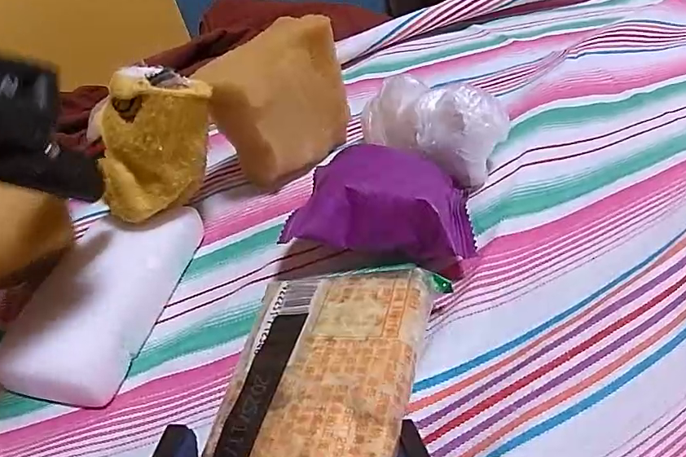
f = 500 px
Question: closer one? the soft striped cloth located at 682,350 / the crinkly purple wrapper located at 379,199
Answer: the soft striped cloth

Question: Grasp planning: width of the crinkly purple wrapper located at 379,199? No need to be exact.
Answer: 5 cm

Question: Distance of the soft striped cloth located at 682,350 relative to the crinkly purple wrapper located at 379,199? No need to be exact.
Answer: 10 cm

